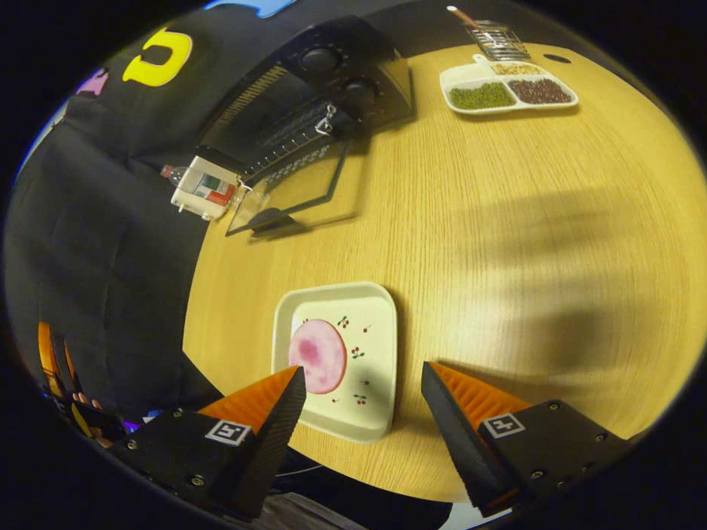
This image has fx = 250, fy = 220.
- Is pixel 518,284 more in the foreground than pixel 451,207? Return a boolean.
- true
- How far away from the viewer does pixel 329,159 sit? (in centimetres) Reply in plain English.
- Approximately 25.4 centimetres.
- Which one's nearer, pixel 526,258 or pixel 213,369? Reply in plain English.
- Pixel 526,258 is nearer.
